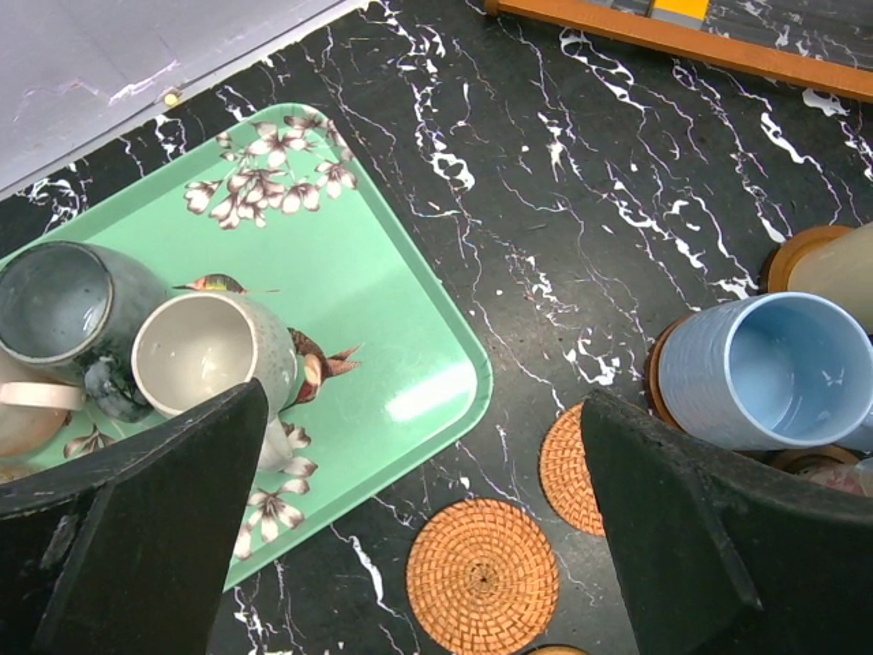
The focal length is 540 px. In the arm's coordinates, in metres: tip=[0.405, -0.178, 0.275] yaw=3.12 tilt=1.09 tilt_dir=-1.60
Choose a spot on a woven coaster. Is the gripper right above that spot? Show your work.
Woven coaster: at (480, 566)
Going straight down, the gripper lands at: (424, 431)
Gap right in the image ≈ 0.040 m
Gap up in the image ≈ -0.094 m
Image right, in the arm's axes = (cos(yaw), sin(yaw)) = (cos(3.12), sin(3.12)) = (-1.000, 0.022)
Image up, in the arm's axes = (-sin(yaw), cos(yaw)) = (-0.022, -1.000)
Move = gap right · image right + gap up · image up = 0.040 · (-1.000, 0.022) + (-0.094) · (-0.022, -1.000) = (-0.038, 0.095) m
Goal = tip + move = (0.405, -0.178) + (-0.038, 0.095) = (0.367, -0.083) m
Length of the move = √((-0.038)² + 0.095²) = 0.102 m
Lined up (within 0.02 m)? 0.102 ≥ 0.02, so no
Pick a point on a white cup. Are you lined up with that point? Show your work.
White cup: at (208, 341)
Going straight down, the gripper lands at: (424, 431)
Gap right in the image ≈ -0.160 m
Gap up in the image ≈ 0.064 m
Image right, in the arm's axes = (cos(yaw), sin(yaw)) = (cos(3.12), sin(3.12)) = (-1.000, 0.022)
Image up, in the arm's axes = (-sin(yaw), cos(yaw)) = (-0.022, -1.000)
Move = gap right · image right + gap up · image up = -0.160 · (-1.000, 0.022) + 0.064 · (-0.022, -1.000) = (0.159, -0.068) m
Goal = tip + move = (0.405, -0.178) + (0.159, -0.068) = (0.564, -0.246) m
Length of the move = √(0.159² + (-0.068)²) = 0.173 m
Lined up (within 0.02 m)? 0.173 ≥ 0.02, so no
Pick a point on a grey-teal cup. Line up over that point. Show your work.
Grey-teal cup: at (77, 300)
Going straight down, the gripper lands at: (424, 431)
Gap right in the image ≈ -0.263 m
Gap up in the image ≈ 0.095 m
Image right, in the arm's axes = (cos(yaw), sin(yaw)) = (cos(3.12), sin(3.12)) = (-1.000, 0.022)
Image up, in the arm's axes = (-sin(yaw), cos(yaw)) = (-0.022, -1.000)
Move = gap right · image right + gap up · image up = -0.263 · (-1.000, 0.022) + 0.095 · (-0.022, -1.000) = (0.261, -0.101) m
Goal = tip + move = (0.405, -0.178) + (0.261, -0.101) = (0.666, -0.279) m
Length of the move = √(0.261² + (-0.101)²) = 0.280 m
Lined up before the move (within 0.02 m)? 0.280 ≥ 0.02, so no
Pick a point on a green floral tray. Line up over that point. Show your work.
Green floral tray: at (268, 212)
Going straight down, the gripper lands at: (424, 431)
Gap right in the image ≈ -0.128 m
Gap up in the image ≈ 0.174 m
Image right, in the arm's axes = (cos(yaw), sin(yaw)) = (cos(3.12), sin(3.12)) = (-1.000, 0.022)
Image up, in the arm's axes = (-sin(yaw), cos(yaw)) = (-0.022, -1.000)
Move = gap right · image right + gap up · image up = -0.128 · (-1.000, 0.022) + 0.174 · (-0.022, -1.000) = (0.124, -0.177) m
Goal = tip + move = (0.405, -0.178) + (0.124, -0.177) = (0.529, -0.355) m
Length of the move = √(0.124² + (-0.177)²) = 0.216 m
Lined up before the move (within 0.02 m)? 0.216 ≥ 0.02, so no
